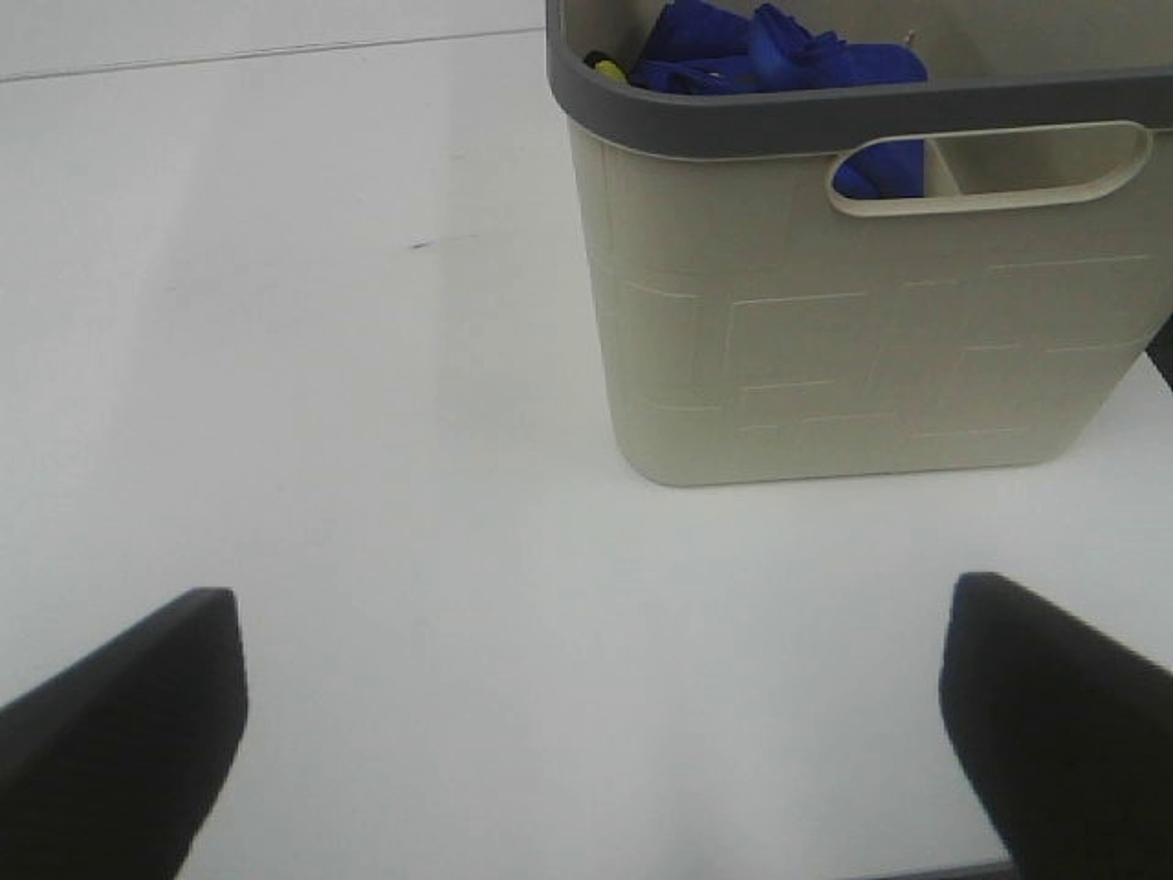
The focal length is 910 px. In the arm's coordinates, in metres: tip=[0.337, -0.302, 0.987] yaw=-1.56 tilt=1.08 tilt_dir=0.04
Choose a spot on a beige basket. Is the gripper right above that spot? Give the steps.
Beige basket: at (862, 351)
Going straight down, the gripper lands: below the image
Gap right in the image: about 0.102 m
Gap up in the image: about 0.189 m
Image right, in the arm's axes = (cos(yaw), sin(yaw)) = (cos(-1.56), sin(-1.56)) = (0.011, -1.000)
Image up, in the arm's axes = (-sin(yaw), cos(yaw)) = (1.000, 0.011)
Move = gap right * image right + gap up * image up = 0.102 * (0.011, -1.000) + 0.189 * (1.000, 0.011) = (0.190, -0.100) m
New position = tip + move = (0.337, -0.302) + (0.190, -0.100) = (0.527, -0.402) m
Length of the move = sqrt(0.190^2 + (-0.100)^2) = 0.215 m
Lined up (within 0.02 m)? 0.215 >= 0.02, so no
